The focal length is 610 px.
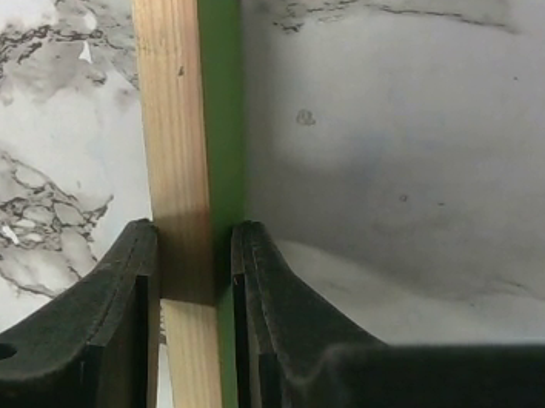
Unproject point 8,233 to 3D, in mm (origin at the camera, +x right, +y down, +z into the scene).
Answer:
(-95, 11, 213)

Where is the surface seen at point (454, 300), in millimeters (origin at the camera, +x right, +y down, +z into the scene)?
(41, 22, 141)

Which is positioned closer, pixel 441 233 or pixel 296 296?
pixel 296 296

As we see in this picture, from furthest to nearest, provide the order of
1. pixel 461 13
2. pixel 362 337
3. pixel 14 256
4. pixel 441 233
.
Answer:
1. pixel 14 256
2. pixel 441 233
3. pixel 461 13
4. pixel 362 337

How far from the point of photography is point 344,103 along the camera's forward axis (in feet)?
0.433

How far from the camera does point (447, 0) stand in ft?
0.372

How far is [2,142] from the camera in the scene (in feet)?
0.630

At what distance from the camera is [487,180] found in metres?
0.126

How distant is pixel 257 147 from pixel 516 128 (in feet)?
0.190

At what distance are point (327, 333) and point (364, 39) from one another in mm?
67

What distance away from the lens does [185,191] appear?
5.20 inches

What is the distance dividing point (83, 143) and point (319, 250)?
0.077 metres

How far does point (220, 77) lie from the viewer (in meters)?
0.129

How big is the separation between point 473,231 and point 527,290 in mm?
16

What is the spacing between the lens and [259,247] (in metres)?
0.123

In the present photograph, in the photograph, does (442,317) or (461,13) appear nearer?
(461,13)

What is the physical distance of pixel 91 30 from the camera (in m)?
0.155

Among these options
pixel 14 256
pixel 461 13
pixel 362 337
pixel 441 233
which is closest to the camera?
pixel 362 337

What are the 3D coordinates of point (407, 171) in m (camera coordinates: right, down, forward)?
(0.029, -0.007, 0.132)

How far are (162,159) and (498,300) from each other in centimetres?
7.9

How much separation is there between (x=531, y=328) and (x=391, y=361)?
11.3 centimetres

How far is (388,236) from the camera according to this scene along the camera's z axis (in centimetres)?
14.2

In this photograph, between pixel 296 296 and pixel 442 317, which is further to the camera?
pixel 442 317
